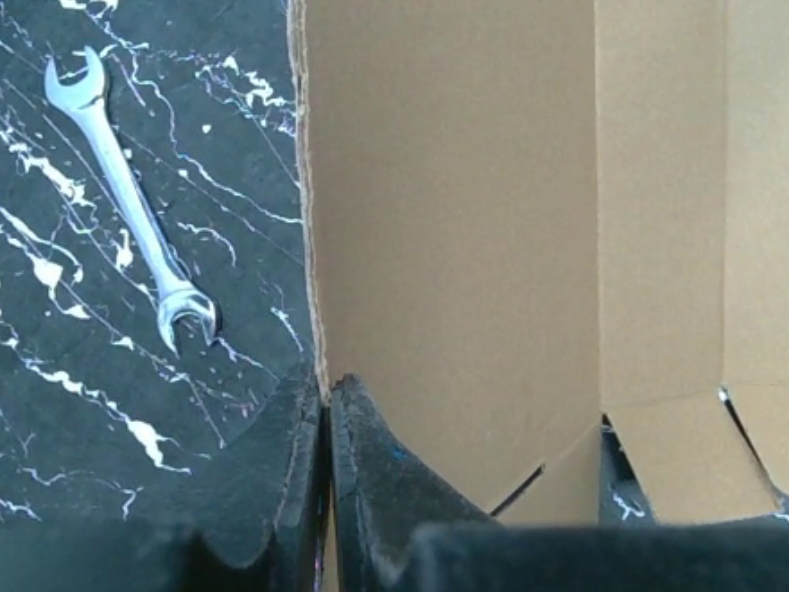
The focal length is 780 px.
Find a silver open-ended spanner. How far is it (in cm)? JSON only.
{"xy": [74, 97], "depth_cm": 42.6}
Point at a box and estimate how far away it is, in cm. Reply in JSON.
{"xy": [707, 83], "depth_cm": 32.6}
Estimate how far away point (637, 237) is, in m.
0.331
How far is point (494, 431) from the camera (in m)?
0.246
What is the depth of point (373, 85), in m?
0.184
